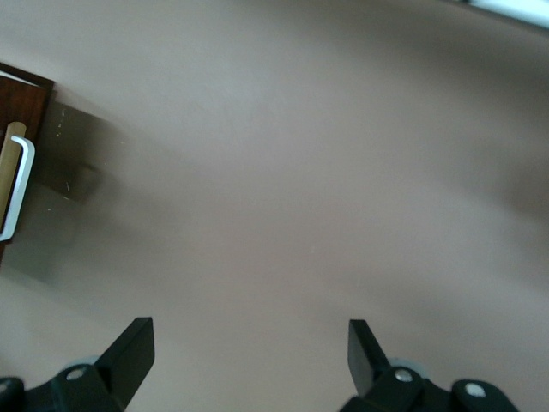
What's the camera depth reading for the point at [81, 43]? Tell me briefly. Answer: Roughly 24.4 inches.
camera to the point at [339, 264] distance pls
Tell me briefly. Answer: Depth: 22.6 inches.
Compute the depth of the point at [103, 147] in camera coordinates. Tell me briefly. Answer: 24.9 inches, roughly.
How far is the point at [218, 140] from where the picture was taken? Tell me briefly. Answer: About 23.3 inches.
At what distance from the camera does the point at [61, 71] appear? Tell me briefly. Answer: I'd estimate 24.9 inches.
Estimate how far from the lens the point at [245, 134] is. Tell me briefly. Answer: Its depth is about 23.0 inches.
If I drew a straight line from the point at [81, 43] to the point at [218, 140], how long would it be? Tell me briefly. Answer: My estimate is 12.9 inches.
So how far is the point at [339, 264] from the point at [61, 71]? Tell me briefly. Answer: Estimated: 25.1 inches.
